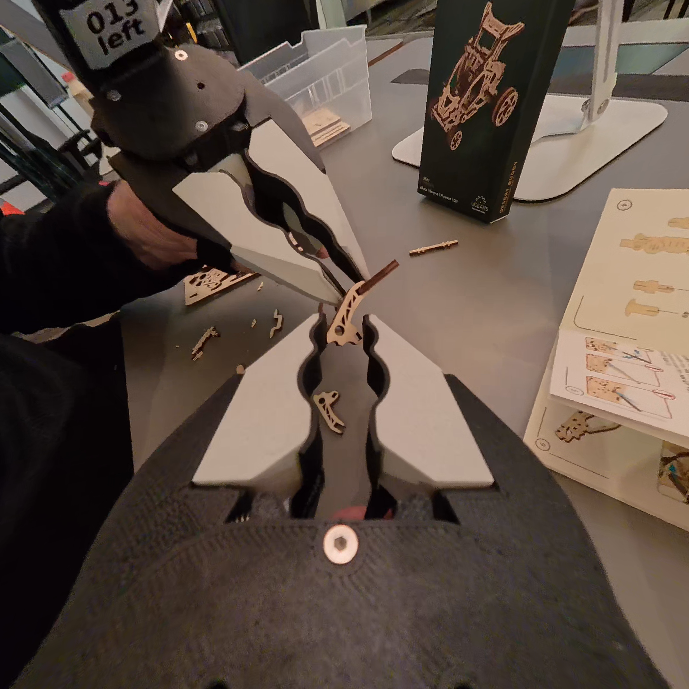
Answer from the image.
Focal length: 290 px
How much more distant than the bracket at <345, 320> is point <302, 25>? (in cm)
Around 42.6cm.
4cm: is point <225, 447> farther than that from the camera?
Yes.
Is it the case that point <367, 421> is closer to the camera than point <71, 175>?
Yes.
